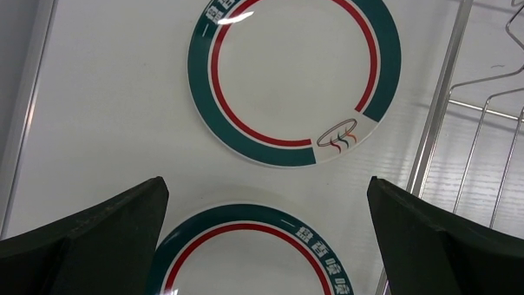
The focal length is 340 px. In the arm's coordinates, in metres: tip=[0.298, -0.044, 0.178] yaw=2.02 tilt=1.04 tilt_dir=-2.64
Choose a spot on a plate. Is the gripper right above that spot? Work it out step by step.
Plate: pixel (293, 62)
Going straight down, the gripper lands at: (291, 193)
Gap right in the image ~ 0.005 m
Gap up in the image ~ 0.125 m
Image right, in the arm's axes = (cos(yaw), sin(yaw)) = (cos(2.02), sin(2.02)) = (-0.434, 0.901)
Image up, in the arm's axes = (-sin(yaw), cos(yaw)) = (-0.901, -0.434)
Move = gap right * image right + gap up * image up = 0.005 * (-0.434, 0.901) + 0.125 * (-0.901, -0.434) = (-0.115, -0.050) m
New position = tip + move = (0.298, -0.044) + (-0.115, -0.050) = (0.183, -0.094) m
Distance to move = sqrt((-0.115)**2 + (-0.050)**2) = 0.125 m
Lined up (within 0.02 m)? 0.125 >= 0.02, so no
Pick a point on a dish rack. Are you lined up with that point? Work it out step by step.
Dish rack: pixel (487, 151)
Going straight down, the gripper lands at: (291, 193)
Gap right in the image ~ 0.177 m
Gap up in the image ~ 0.035 m
Image right, in the arm's axes = (cos(yaw), sin(yaw)) = (cos(2.02), sin(2.02)) = (-0.434, 0.901)
Image up, in the arm's axes = (-sin(yaw), cos(yaw)) = (-0.901, -0.434)
Move = gap right * image right + gap up * image up = 0.177 * (-0.434, 0.901) + 0.035 * (-0.901, -0.434) = (-0.108, 0.144) m
New position = tip + move = (0.298, -0.044) + (-0.108, 0.144) = (0.190, 0.100) m
Distance to move = sqrt((-0.108)**2 + 0.144**2) = 0.180 m
Lined up (within 0.02 m)? 0.180 >= 0.02, so no
